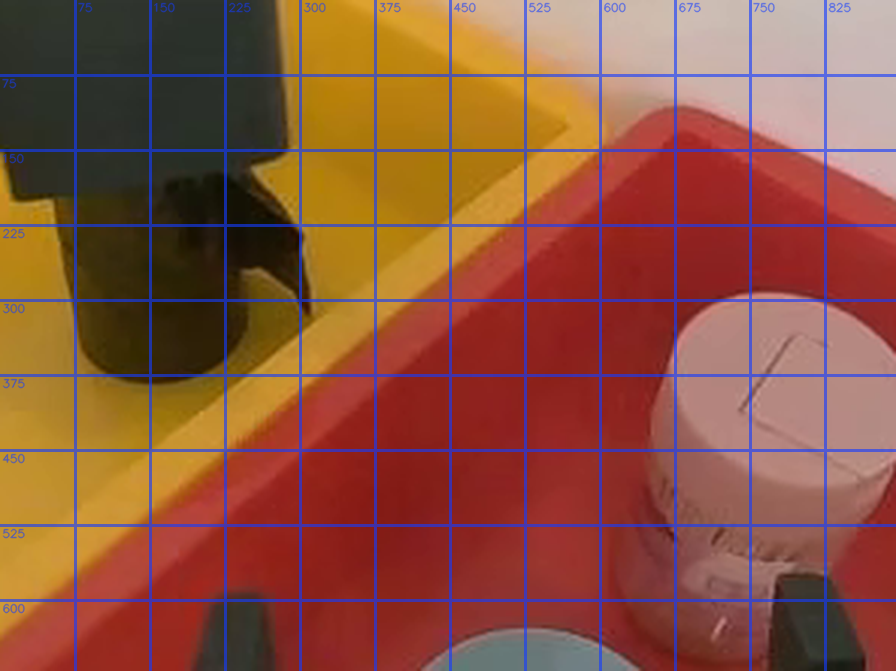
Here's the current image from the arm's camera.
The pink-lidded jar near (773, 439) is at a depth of 228 mm.
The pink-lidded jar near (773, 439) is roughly 46 mm across.
